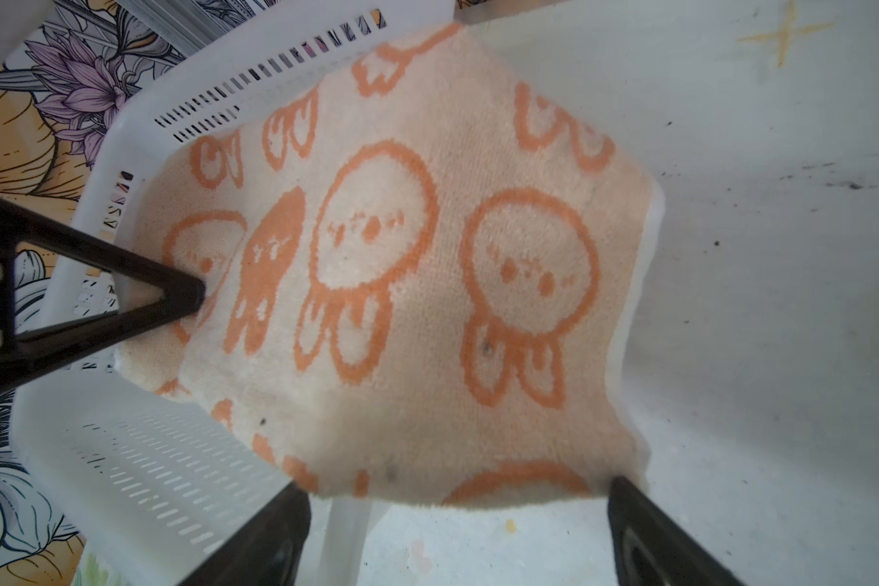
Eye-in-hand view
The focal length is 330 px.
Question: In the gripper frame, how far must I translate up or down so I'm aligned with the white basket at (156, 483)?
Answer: Move the gripper 72 mm down.

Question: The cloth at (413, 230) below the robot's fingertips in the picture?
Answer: No.

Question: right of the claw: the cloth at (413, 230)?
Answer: No.

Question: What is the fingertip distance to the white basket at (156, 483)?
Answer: Looks like 188 mm.

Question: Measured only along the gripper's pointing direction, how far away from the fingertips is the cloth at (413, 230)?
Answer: 36 mm more.

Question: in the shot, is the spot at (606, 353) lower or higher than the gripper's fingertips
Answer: In the shot, the spot at (606, 353) appears higher than the gripper's fingertips.

